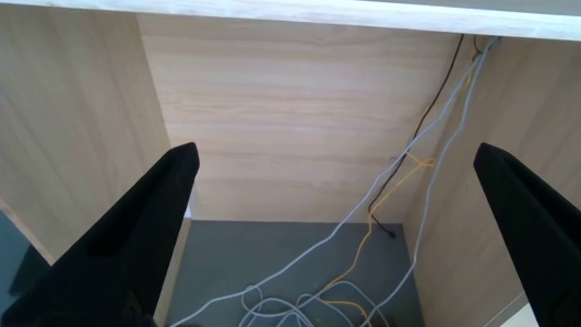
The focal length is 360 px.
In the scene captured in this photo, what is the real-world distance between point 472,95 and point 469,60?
82 mm

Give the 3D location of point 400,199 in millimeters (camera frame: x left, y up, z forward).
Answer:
(-359, -118, 1153)

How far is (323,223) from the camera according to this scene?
1.242m

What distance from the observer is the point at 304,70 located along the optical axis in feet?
2.753

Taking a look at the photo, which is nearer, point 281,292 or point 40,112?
point 40,112

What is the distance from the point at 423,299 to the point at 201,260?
2.268 ft

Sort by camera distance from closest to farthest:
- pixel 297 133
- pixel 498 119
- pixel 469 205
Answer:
pixel 498 119 < pixel 469 205 < pixel 297 133

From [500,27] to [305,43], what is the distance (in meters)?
0.584

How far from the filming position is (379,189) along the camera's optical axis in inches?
44.36

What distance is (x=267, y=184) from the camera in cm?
111.1

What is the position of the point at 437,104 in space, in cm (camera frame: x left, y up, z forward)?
(-37.2, 14.7, 89.2)

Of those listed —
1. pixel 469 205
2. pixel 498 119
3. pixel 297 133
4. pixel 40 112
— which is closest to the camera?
pixel 40 112

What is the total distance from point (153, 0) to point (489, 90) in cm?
73.5

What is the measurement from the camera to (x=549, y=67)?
596 mm

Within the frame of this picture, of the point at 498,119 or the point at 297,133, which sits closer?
the point at 498,119

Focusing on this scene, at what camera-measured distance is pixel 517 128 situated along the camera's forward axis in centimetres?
67.3

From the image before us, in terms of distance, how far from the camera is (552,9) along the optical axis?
244 mm

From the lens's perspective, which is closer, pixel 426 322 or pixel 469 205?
pixel 469 205

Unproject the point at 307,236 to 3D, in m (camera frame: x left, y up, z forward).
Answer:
(-0.062, -0.245, 1.209)

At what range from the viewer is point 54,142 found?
20.21 inches

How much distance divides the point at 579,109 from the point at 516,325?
443 millimetres

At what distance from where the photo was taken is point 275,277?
1124mm

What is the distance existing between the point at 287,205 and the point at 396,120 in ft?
1.474
